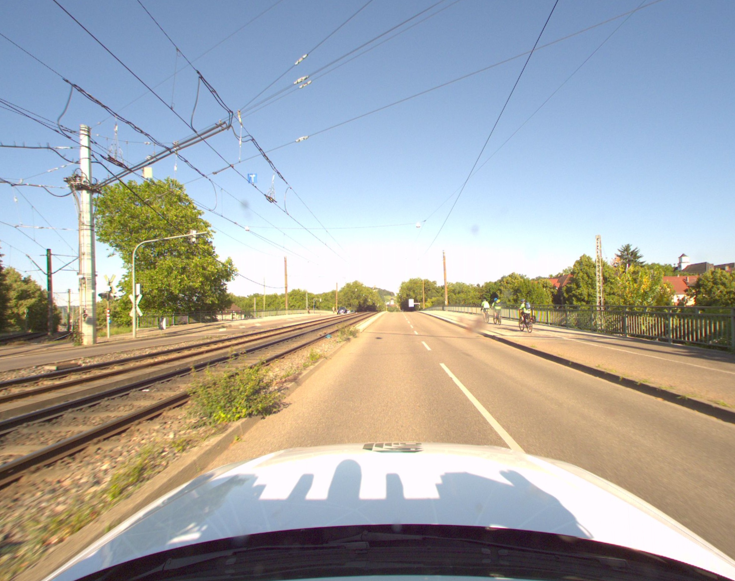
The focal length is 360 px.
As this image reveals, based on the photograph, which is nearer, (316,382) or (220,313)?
(316,382)

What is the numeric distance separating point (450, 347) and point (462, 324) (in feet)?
38.7

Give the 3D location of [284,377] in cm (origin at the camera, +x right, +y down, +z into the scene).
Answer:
(-161, 169, 707)

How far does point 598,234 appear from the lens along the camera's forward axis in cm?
3320

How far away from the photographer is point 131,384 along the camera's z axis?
25.3ft

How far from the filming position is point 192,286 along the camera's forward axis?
35.4 meters

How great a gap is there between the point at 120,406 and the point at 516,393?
6.65 meters

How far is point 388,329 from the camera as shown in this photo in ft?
75.5

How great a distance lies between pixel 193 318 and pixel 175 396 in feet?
115

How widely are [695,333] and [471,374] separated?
7.78 meters

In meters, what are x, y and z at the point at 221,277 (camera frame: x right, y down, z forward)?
(-15.11, -1.28, 38.65)

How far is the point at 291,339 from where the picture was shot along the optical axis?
17304 millimetres

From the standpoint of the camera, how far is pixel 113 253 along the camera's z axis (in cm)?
3633

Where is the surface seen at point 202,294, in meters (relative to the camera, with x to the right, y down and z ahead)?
(-17.13, 0.53, 38.74)

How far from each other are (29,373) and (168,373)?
4.01 m

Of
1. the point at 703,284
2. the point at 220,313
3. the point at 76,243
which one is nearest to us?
the point at 76,243

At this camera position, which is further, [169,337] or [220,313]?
[220,313]

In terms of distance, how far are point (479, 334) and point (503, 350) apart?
6152 mm

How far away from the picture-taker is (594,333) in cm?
1472

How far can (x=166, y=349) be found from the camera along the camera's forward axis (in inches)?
563

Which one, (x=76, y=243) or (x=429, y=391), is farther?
(x=76, y=243)

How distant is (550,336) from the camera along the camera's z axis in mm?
14129

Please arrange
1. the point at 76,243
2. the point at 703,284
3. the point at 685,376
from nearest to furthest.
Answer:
the point at 685,376 → the point at 76,243 → the point at 703,284
